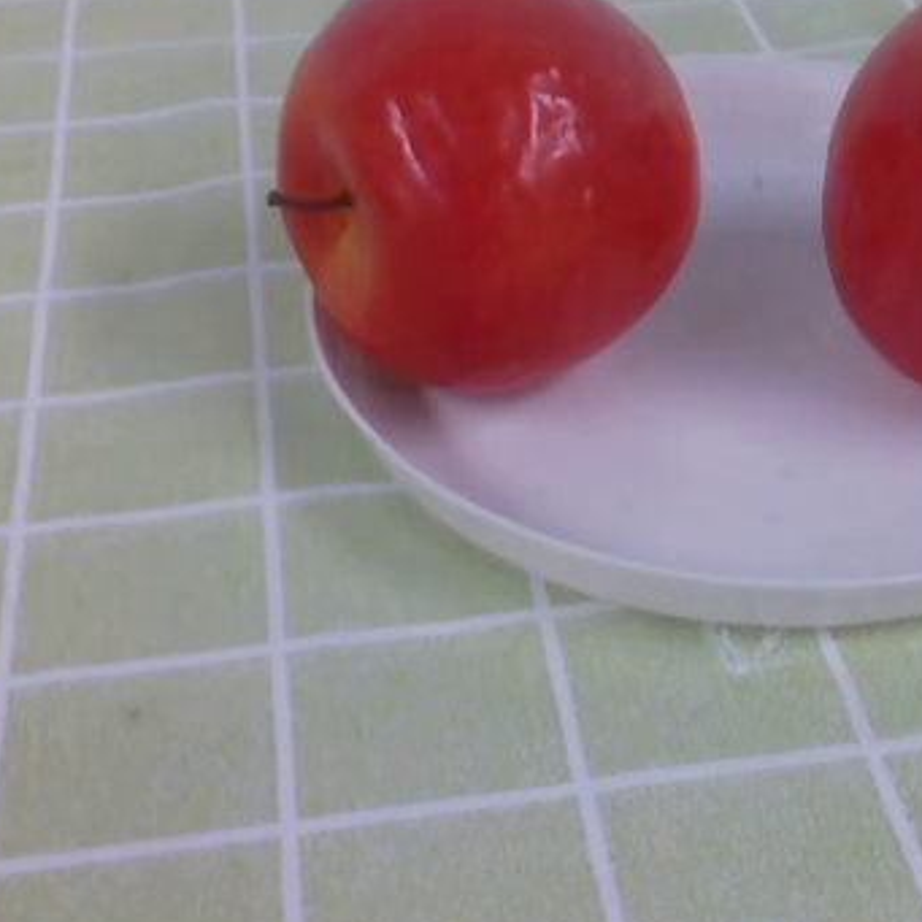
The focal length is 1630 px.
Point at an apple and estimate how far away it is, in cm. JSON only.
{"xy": [485, 198], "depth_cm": 28.2}
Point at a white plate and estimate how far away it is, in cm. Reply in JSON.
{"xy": [731, 469], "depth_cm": 31.9}
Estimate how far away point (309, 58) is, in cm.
30.3
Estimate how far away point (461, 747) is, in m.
0.273
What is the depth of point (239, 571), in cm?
30.4
